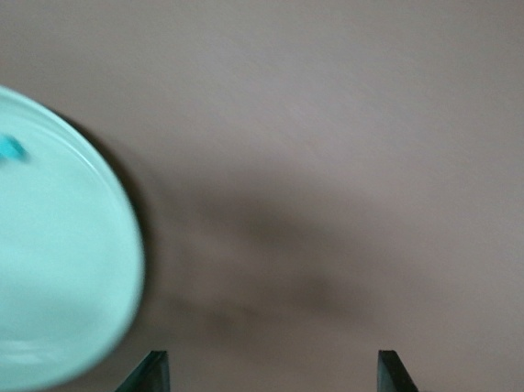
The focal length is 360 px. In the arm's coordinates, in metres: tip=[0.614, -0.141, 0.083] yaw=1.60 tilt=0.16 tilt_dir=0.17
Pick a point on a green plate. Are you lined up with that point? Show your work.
Green plate: pixel (72, 260)
Going straight down, the gripper lands at: (278, 278)
Error right in the picture ≈ -0.141 m
Error up in the picture ≈ 0.020 m
Picture right, in the arm's axes = (cos(yaw), sin(yaw)) = (cos(1.60), sin(1.60)) = (-0.029, 1.000)
Picture up, in the arm's axes = (-sin(yaw), cos(yaw)) = (-1.000, -0.029)
Move = error right · picture right + error up · picture up = -0.141 · (-0.029, 1.000) + 0.020 · (-1.000, -0.029) = (-0.016, -0.142) m
Target = tip + move = (0.614, -0.141) + (-0.016, -0.142) = (0.598, -0.283) m
Length of the move = √((-0.016)² + (-0.142)²) = 0.143 m
Lined up (within 0.02 m)? 0.143 ≥ 0.02, so no
